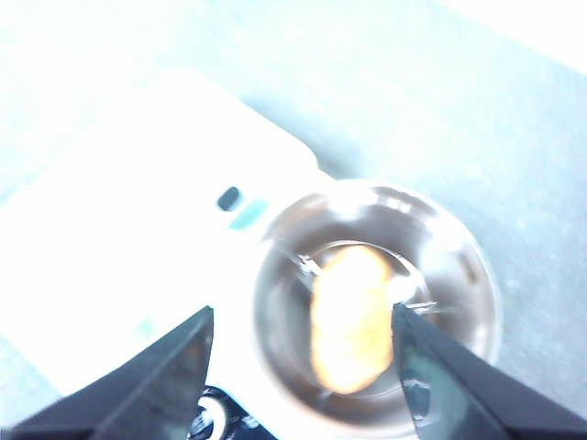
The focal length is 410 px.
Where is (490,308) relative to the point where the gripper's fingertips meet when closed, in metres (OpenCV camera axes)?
(0.109, 0.022, 0.117)

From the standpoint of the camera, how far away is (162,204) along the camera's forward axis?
1.063 ft

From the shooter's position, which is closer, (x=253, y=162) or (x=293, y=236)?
(x=293, y=236)

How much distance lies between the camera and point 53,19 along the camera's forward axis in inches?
20.33

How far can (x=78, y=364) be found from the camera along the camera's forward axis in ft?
0.936

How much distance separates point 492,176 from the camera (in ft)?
1.408

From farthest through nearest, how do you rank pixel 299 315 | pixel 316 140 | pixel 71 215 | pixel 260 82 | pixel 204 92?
pixel 260 82 > pixel 316 140 > pixel 204 92 > pixel 71 215 > pixel 299 315

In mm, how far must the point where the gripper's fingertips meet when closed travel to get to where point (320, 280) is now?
120

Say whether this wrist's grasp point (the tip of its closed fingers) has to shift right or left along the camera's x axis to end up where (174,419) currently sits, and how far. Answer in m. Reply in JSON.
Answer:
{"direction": "left", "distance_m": 0.029}

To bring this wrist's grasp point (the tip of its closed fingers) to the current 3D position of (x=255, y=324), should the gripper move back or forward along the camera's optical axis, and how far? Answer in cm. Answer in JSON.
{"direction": "forward", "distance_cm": 14.3}

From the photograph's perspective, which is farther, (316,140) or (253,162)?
(316,140)

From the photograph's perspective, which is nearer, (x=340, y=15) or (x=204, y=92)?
(x=204, y=92)

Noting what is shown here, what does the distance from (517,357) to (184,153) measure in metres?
0.337

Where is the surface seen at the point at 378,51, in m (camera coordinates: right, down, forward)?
(0.091, -0.197, 0.490)

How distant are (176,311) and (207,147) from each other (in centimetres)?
13.4

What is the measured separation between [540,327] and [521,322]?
0.017 m

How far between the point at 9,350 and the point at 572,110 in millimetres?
616

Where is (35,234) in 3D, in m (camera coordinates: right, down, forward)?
(-0.204, 0.012, 0.320)

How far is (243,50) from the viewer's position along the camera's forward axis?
1.621ft

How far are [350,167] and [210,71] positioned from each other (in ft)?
0.664

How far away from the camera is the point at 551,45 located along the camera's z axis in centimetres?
48.9

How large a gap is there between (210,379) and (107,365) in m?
0.072

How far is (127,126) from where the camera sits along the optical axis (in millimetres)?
353

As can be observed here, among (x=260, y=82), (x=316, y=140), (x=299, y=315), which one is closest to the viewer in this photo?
(x=299, y=315)

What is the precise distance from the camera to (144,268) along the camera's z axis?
1.000 feet

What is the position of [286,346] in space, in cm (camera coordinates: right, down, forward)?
(-1.0, 8.9, 28.9)

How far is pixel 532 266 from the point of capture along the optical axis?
1.297ft
